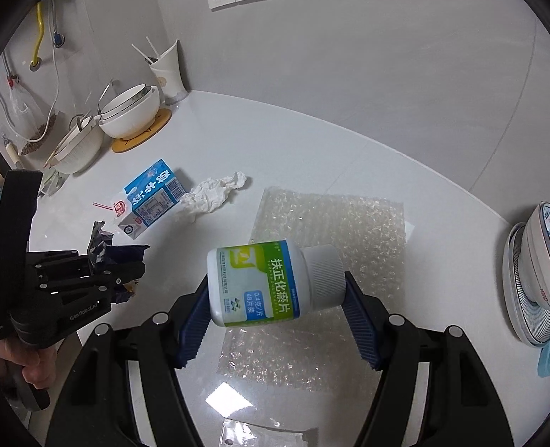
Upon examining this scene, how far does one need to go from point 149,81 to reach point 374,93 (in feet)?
1.93

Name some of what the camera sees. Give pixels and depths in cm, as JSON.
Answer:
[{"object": "white pill bottle", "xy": [269, 285], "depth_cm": 9.5}]

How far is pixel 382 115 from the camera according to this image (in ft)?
0.91

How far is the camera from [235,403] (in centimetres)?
15.3

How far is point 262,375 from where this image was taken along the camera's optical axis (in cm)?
16.7

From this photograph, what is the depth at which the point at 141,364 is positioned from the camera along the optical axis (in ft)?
0.15

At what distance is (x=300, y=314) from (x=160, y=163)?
296mm

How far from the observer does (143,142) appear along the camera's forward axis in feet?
1.37

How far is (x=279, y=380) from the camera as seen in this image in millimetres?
163

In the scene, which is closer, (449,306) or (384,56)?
(449,306)

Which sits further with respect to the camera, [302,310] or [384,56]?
[384,56]

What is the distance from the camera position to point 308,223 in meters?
0.25

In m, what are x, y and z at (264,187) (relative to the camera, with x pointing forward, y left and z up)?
(0.290, 0.015, 0.049)

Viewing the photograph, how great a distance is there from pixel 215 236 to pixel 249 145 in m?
0.17

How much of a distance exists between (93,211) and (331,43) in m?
0.51

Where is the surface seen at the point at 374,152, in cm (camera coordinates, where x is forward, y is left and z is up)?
(30.7, -15.6, 11.2)

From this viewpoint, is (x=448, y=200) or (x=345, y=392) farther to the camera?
(x=448, y=200)

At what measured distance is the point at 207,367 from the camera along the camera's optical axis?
0.17 meters
